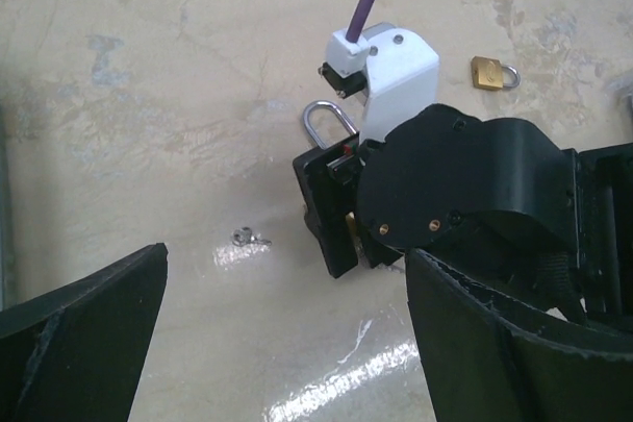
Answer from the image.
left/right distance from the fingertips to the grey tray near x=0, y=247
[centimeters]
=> left 19.0 cm
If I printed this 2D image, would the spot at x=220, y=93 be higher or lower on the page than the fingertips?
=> higher
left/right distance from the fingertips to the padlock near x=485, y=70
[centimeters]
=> right 21.2 cm
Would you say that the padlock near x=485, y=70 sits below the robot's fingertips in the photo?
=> no
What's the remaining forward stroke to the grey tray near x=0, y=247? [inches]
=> approx. 2.5 in
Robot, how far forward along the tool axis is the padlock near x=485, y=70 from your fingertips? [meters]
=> approx. 0.318 m
